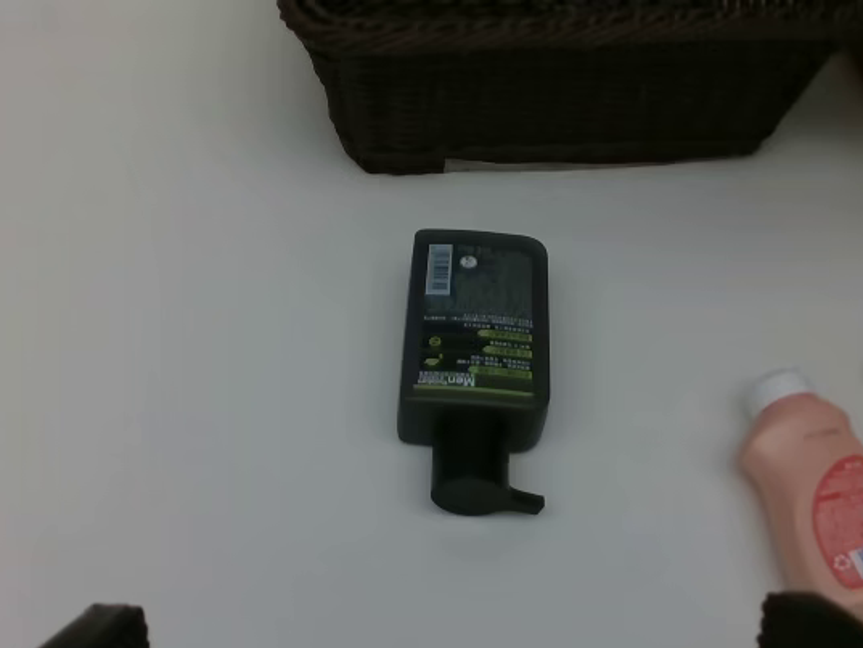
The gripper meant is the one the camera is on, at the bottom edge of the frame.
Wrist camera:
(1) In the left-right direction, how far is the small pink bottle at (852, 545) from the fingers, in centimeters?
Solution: Right 16.0 centimeters.
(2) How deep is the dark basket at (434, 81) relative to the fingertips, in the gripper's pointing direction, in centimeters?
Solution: About 38.8 centimeters.
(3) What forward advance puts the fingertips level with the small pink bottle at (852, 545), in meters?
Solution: About 0.218 meters.
